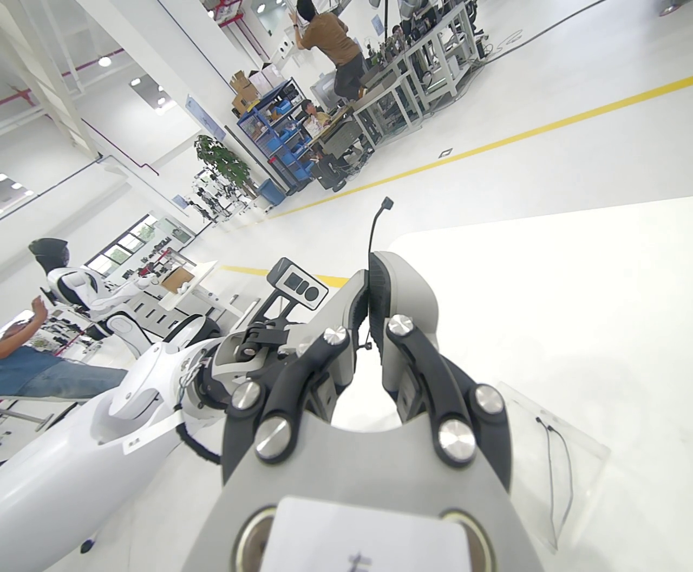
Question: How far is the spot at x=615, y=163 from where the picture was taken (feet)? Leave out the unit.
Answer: 4.1

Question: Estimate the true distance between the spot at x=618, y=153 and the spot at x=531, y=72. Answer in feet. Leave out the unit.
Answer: 6.3

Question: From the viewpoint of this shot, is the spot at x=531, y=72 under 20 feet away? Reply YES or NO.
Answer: YES.

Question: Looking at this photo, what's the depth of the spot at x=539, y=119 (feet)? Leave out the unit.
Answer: 6.2

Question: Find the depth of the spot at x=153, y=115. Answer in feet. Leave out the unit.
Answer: 17.7

